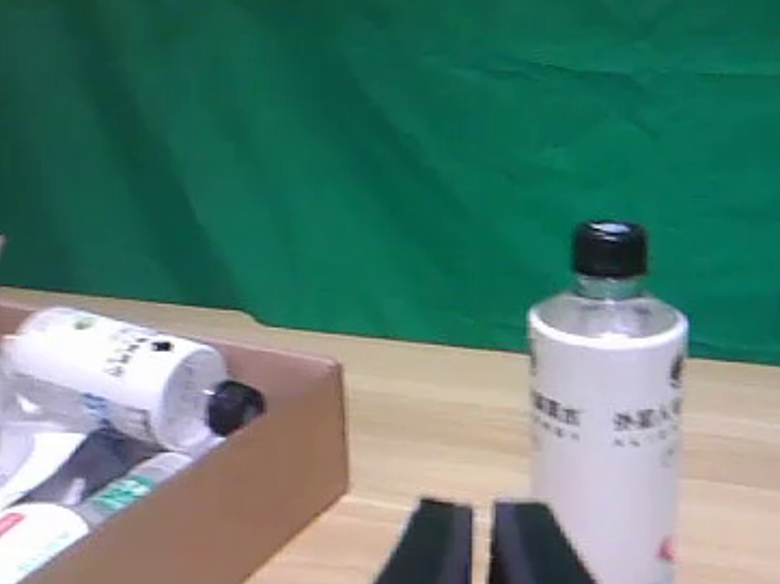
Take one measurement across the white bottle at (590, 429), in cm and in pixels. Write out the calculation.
True span ≈ 6.0 cm
Endpoints: (532, 426), (678, 436)
Span in pixels = sqrt((678 - 532)^2 + (436 - 426)^2) = 146 px
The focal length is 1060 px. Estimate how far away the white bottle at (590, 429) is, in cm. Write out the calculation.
Depth = focal length * true span / span in pixels = 1060 * 6.0 / 146 = 43.6 cm
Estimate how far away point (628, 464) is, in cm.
43.2
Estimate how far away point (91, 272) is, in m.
1.18
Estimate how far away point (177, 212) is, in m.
1.12
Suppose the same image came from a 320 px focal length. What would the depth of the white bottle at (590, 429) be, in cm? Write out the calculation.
Depth = focal length * true span / span in pixels = 320 * 6.0 / 146 = 13.2 cm
